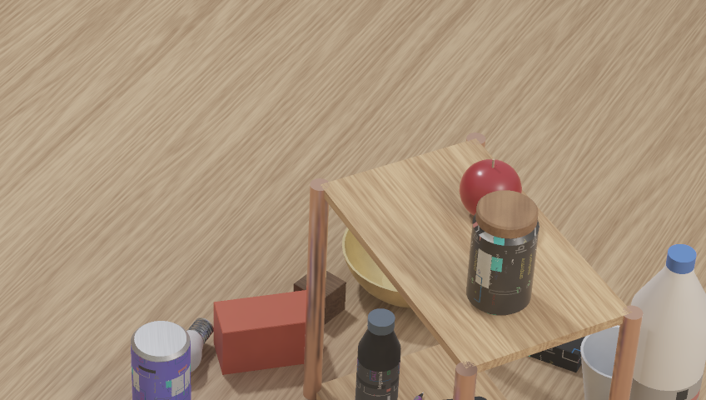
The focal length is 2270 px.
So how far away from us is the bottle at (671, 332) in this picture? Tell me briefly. The camera is 2.38 m from the bottle at (671, 332).
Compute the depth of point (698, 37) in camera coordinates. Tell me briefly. 3.22 m, roughly.
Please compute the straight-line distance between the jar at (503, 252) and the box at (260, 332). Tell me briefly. I'd say 0.48 m.
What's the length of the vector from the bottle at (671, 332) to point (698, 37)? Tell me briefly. That's roughly 0.93 m.
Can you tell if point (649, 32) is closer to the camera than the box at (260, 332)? No.
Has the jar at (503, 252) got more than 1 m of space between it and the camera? Yes.
